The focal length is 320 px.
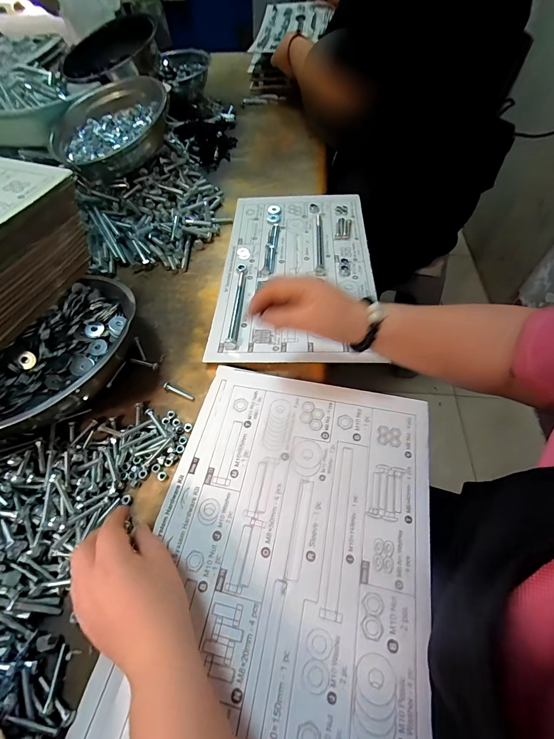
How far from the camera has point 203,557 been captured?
301 mm

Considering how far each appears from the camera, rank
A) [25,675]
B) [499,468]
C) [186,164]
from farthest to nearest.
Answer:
[499,468], [186,164], [25,675]

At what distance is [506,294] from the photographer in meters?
1.35

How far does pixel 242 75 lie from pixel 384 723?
1.39 meters

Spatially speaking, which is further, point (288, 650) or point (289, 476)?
point (289, 476)

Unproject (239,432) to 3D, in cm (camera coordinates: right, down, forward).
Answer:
(-4.3, 7.2, 36.2)

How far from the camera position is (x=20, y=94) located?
23.49 inches

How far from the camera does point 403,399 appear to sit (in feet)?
1.20

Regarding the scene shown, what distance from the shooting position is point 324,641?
0.862 ft

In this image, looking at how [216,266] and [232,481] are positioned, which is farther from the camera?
[216,266]

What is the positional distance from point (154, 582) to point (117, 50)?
1128 mm

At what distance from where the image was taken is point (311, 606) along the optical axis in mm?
276

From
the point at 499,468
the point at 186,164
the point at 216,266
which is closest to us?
the point at 216,266

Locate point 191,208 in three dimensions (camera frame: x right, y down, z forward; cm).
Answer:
(-15.6, -29.4, 58.4)

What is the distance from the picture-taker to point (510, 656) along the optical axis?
6.72 inches

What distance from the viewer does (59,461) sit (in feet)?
1.11

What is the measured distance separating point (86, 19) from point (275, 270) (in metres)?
0.87

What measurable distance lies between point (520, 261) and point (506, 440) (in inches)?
27.22

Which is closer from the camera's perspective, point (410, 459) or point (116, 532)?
point (116, 532)

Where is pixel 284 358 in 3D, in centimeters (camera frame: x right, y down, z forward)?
(1.0, -1.5, 41.1)

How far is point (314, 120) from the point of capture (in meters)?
0.92

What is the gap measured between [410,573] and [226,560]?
166mm

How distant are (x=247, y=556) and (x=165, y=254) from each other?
476 millimetres
